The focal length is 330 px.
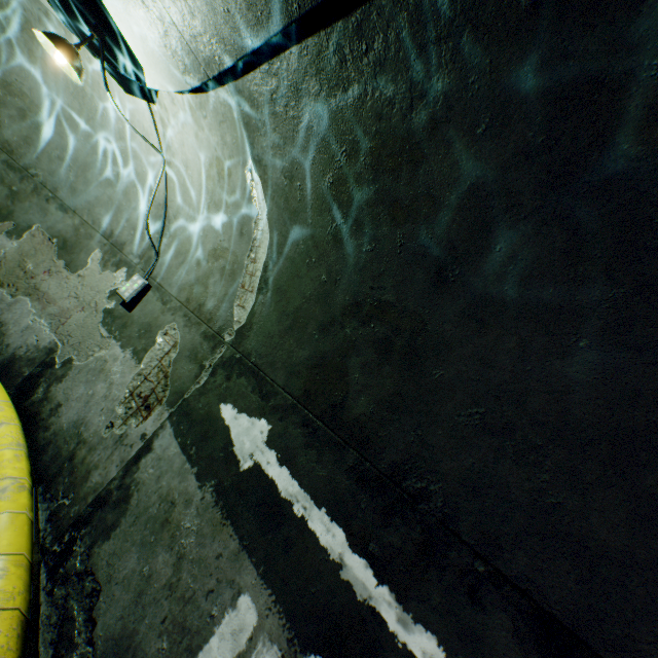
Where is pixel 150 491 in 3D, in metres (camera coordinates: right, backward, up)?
(-1.53, -2.82, -1.40)

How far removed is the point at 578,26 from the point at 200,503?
127 inches

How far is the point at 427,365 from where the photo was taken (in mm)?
1837

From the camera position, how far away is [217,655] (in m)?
1.79

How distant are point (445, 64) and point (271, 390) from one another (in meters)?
2.32

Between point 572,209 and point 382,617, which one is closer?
point 572,209

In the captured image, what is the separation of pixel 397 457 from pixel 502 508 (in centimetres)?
55

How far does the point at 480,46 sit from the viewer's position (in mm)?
1326

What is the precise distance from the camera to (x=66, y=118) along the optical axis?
485 cm

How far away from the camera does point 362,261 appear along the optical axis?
223 cm

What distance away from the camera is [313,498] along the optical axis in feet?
6.65

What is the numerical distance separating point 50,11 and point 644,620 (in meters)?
6.74

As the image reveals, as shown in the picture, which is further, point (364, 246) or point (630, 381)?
point (364, 246)

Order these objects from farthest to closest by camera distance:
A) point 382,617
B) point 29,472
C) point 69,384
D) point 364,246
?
point 69,384, point 29,472, point 364,246, point 382,617

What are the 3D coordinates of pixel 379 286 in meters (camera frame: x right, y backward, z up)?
(0.33, -2.12, 0.28)

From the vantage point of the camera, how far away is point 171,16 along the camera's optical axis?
2.42 m

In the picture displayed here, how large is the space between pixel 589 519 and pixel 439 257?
129 centimetres

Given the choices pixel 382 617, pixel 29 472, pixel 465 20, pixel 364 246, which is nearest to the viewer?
pixel 465 20

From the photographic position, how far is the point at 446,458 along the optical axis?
1.66m

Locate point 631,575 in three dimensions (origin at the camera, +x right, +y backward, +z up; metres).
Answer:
(1.05, -1.14, -0.85)

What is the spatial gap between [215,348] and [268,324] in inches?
34.0

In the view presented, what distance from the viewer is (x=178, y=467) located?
283cm

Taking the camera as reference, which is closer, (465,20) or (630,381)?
(630,381)
